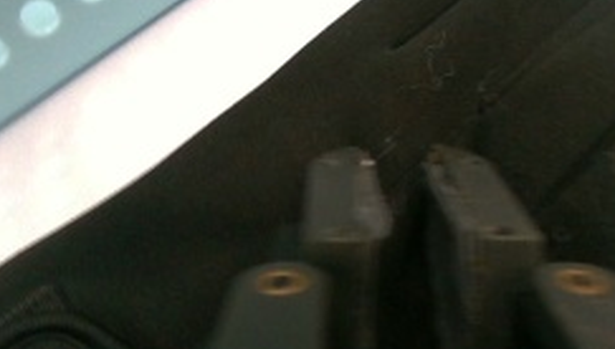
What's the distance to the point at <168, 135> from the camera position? 14.0 centimeters
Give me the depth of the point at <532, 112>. 9.9 centimeters
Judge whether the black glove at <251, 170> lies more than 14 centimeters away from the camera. Nope
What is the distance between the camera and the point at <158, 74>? 15.1 centimeters
